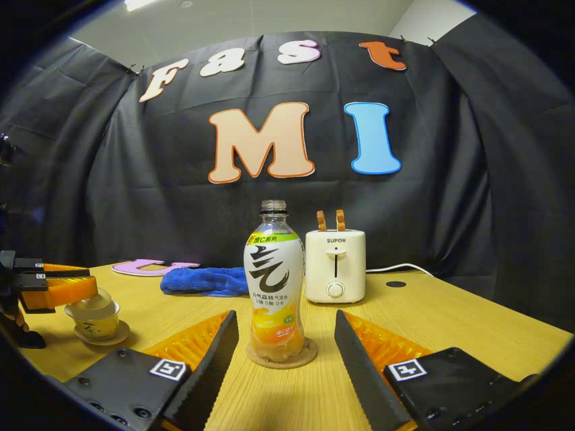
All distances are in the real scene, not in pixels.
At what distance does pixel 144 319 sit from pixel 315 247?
0.379 m

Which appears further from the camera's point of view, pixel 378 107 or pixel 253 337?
pixel 378 107

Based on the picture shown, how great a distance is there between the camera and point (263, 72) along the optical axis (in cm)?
76.0

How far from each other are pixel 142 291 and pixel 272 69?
1.051 meters

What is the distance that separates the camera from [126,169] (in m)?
0.888

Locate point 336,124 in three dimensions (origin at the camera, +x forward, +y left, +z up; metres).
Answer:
(0.690, -0.171, 0.365)

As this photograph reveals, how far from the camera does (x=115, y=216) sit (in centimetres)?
89.1

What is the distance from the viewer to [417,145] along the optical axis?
0.611m

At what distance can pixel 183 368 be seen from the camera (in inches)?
2.46

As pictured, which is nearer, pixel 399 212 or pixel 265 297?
pixel 265 297

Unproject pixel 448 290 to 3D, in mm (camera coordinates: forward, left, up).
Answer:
(408, -409, -212)

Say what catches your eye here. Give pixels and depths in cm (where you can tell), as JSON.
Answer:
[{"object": "blue cloth", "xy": [204, 280], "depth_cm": 46.5}, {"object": "coaster", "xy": [280, 363], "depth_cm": 20.8}, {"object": "toaster", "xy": [335, 265], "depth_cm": 41.5}, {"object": "teacup", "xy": [97, 323]}, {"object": "table", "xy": [466, 330]}, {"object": "bottle", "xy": [274, 283], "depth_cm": 19.7}]

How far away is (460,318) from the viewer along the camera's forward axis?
252 mm

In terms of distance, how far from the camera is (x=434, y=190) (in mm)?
593

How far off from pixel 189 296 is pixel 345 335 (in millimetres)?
443

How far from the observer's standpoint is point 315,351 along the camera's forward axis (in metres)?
0.235

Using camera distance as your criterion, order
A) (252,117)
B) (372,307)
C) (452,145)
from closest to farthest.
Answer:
(372,307) → (452,145) → (252,117)

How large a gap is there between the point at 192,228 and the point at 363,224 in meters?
0.630
